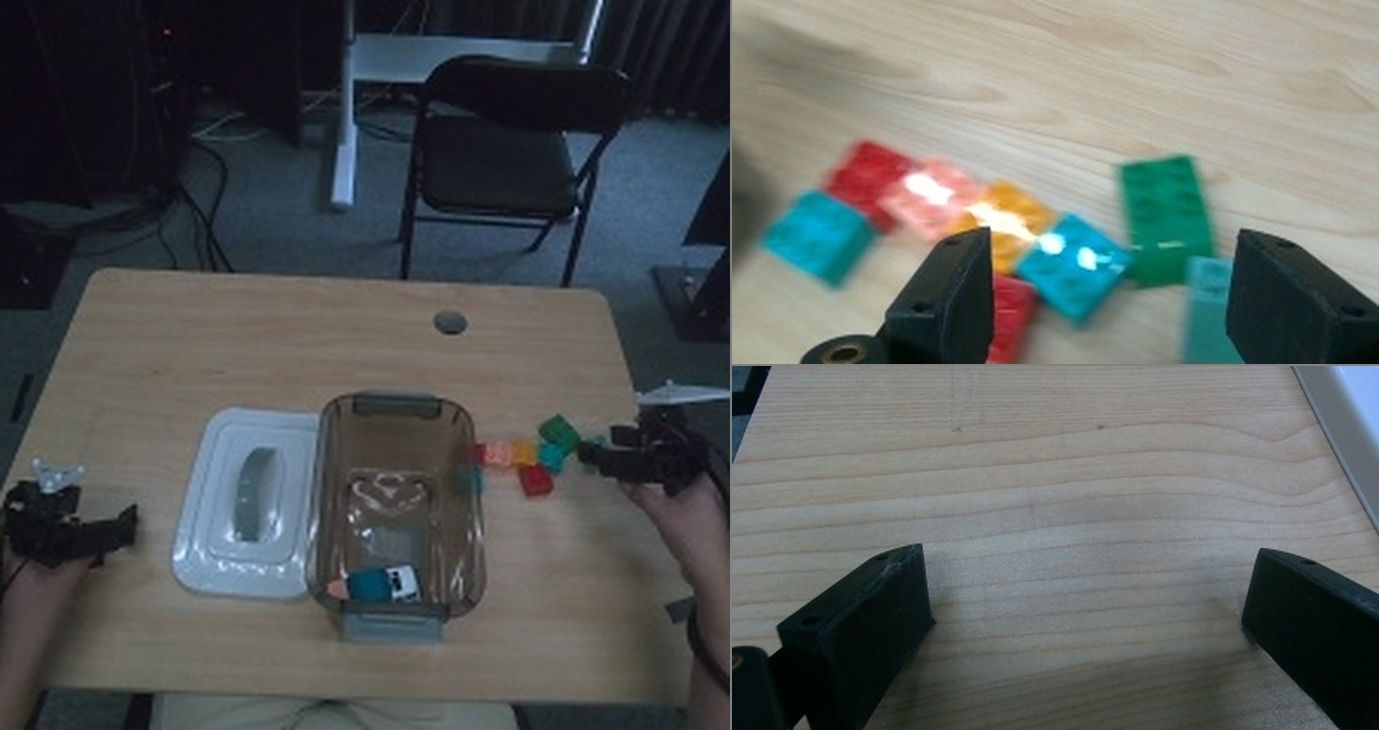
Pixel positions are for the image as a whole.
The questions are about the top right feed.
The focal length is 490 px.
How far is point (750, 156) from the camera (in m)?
0.25
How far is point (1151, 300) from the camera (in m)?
0.19
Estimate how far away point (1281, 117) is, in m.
0.22
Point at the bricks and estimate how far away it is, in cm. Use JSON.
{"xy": [1038, 246], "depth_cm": 18.4}
